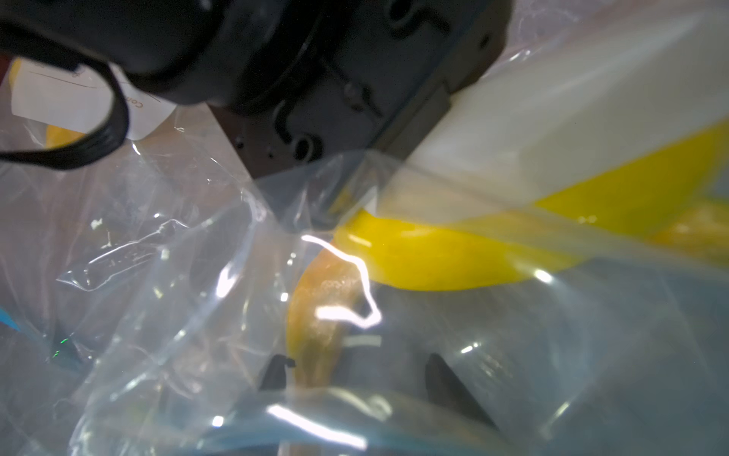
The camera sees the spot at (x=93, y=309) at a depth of 16 cm.
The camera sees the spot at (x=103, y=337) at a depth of 15 cm.
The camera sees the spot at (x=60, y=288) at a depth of 18 cm.
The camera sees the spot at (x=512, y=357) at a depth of 11 cm.
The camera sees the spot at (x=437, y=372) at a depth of 8 cm.
